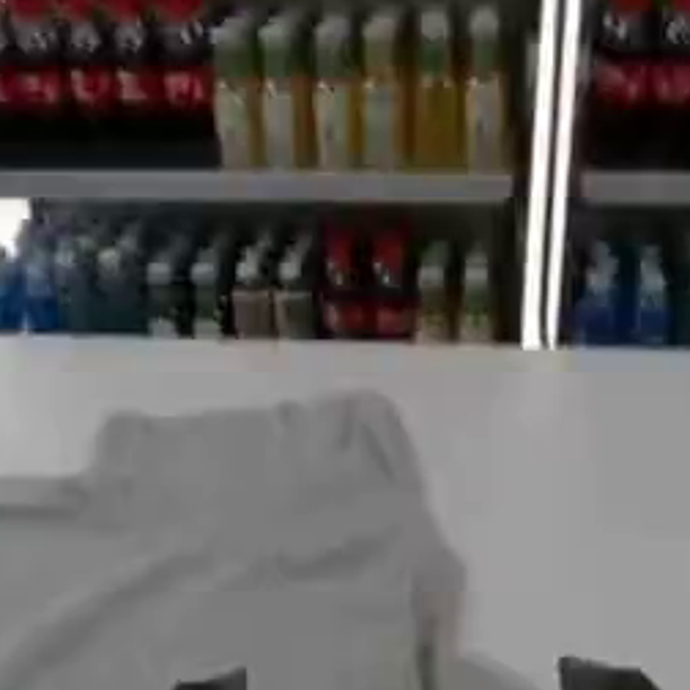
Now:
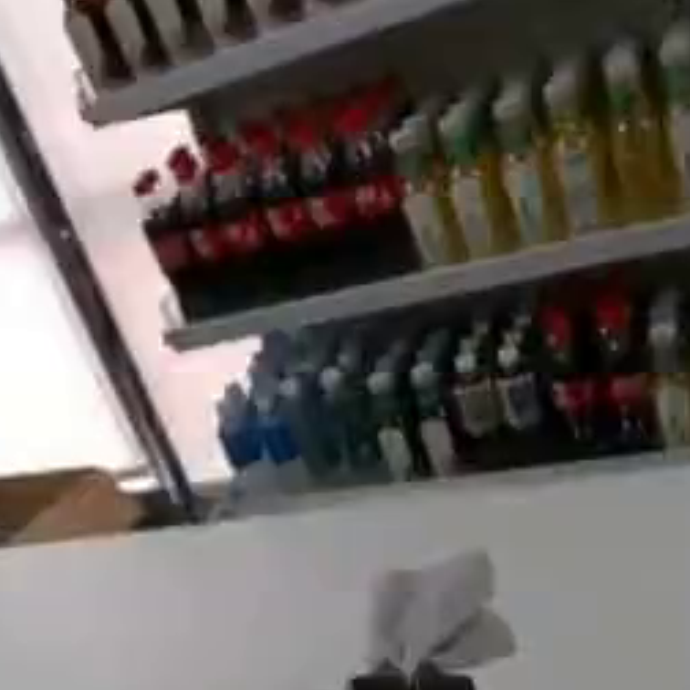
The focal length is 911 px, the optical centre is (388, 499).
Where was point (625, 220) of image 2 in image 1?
[415, 167]
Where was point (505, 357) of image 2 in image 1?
[286, 271]
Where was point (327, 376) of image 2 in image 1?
[105, 257]
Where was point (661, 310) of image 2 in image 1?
[431, 257]
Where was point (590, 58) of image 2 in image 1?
[407, 10]
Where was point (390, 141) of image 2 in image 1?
[210, 34]
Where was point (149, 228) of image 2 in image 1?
out of view
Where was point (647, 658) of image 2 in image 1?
[440, 467]
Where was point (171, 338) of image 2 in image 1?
out of view
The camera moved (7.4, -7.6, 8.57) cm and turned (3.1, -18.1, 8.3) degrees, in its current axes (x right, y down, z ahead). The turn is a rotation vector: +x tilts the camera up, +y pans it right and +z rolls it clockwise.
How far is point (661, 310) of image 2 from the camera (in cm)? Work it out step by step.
Same point in image 1: (431, 257)
Lens distortion: small
Corrected for the turn = (431, 257) rotated by (-3.1, 18.1, -8.3) degrees = (695, 271)
Shift in y = 271 − 310 = -39 px
Pixels from centre = 271 − 499 = -228 px
Depth = (focal length × move down − pixels from centre × move ahead) ÷ shift = (911 × (-7.6) − (-228) × 8.57) ÷ (-39) = (-6923.6 − (-1953.96)) ÷ (-39) = -4969.64 ÷ (-39) = 127.4 cm
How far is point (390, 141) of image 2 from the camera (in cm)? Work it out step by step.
Same point in image 1: (210, 34)
Lens distortion: small
Corrected for the turn = (210, 34) rotated by (-3.1, 18.1, -8.3) degrees = (441, 112)
Shift in x = 441 − 390 = 51 px
Pixels from centre = 441 − 388 = 53 px
Depth = (focal length × move right − pixels from centre × move ahead) ÷ shift = (911 × 7.4 − 53 × 8.57) ÷ 51 = (6741.4 − 454.21) ÷ 51 = 6287.19 ÷ 51 = 123.3 cm
